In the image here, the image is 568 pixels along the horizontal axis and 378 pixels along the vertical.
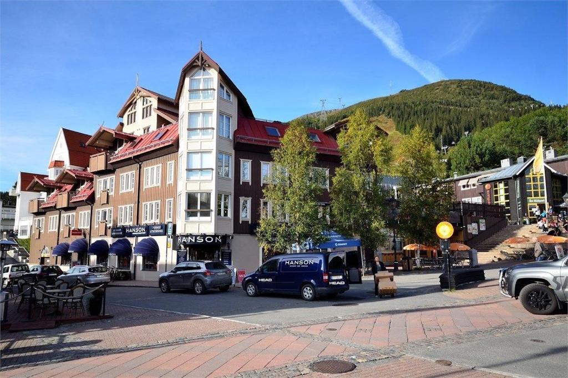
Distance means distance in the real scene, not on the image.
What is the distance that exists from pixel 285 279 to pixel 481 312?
25.7ft

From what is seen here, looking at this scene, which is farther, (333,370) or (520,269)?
(520,269)

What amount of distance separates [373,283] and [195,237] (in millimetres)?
12886

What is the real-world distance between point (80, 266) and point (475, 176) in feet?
155

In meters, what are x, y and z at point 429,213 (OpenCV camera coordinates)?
(10.36, 1.72, 30.20)

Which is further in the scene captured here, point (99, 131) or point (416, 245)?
point (99, 131)

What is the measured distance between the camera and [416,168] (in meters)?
31.3

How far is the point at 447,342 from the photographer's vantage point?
8922mm

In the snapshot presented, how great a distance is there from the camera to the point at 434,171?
3117cm

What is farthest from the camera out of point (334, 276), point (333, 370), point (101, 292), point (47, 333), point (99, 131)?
point (99, 131)

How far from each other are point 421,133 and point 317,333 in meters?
25.3

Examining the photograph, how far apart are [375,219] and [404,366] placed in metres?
21.8

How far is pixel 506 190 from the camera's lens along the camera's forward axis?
47938 mm

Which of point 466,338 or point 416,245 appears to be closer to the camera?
point 466,338

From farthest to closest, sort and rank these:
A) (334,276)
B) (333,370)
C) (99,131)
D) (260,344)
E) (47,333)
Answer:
1. (99,131)
2. (334,276)
3. (47,333)
4. (260,344)
5. (333,370)

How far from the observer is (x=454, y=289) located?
1789 cm

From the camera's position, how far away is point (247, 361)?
7.63m

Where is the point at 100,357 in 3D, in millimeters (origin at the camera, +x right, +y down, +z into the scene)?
(-3570, 3279, 8266)

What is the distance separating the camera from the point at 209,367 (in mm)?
7312

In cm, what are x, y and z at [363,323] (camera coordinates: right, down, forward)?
(208, 356, 1117)

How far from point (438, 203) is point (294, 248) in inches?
452

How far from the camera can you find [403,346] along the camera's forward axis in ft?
28.4

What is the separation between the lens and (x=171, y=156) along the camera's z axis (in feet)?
110
